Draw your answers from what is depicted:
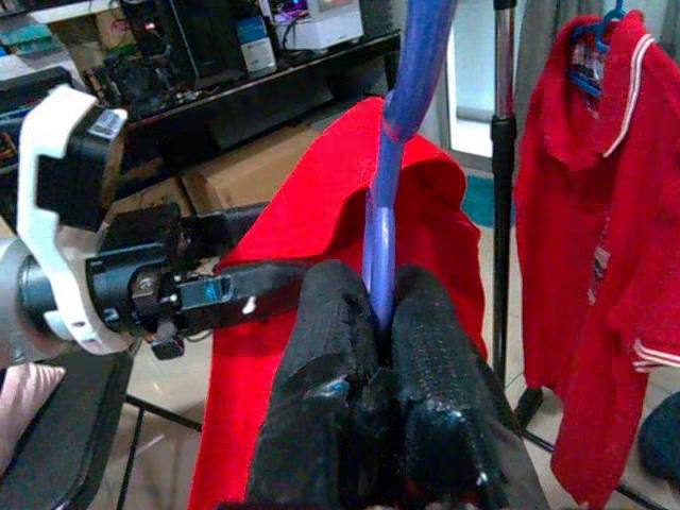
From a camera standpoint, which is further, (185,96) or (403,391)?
(185,96)

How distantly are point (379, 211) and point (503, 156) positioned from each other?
59.7cm

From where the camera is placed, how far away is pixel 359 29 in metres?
1.389

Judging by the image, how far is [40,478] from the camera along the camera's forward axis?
0.703m

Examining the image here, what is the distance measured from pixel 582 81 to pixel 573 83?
0.019 m

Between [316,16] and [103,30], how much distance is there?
0.626m

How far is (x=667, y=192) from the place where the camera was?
377mm

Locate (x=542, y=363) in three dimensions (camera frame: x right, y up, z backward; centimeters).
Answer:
(35.8, -19.9, -75.0)

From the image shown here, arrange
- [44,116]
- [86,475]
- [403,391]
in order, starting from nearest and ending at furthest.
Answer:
[403,391] → [44,116] → [86,475]

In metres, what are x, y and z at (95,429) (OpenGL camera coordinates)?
(-0.429, -0.319, -0.766)

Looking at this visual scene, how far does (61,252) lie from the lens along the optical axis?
172mm

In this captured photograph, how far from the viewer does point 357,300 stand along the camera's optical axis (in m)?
0.073

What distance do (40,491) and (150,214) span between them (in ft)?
2.358

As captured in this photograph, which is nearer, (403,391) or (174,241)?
(403,391)

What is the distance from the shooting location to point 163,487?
99.2 centimetres

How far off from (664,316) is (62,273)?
0.466m

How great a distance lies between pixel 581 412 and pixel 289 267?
571 mm

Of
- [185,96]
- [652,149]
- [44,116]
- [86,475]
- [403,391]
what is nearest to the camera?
[403,391]

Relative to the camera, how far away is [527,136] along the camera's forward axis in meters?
0.585

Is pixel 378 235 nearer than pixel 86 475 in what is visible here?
Yes

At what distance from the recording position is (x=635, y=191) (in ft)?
1.409

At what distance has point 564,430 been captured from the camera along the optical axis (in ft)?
2.057

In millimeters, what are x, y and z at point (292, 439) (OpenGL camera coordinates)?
(-6, -25, -58)
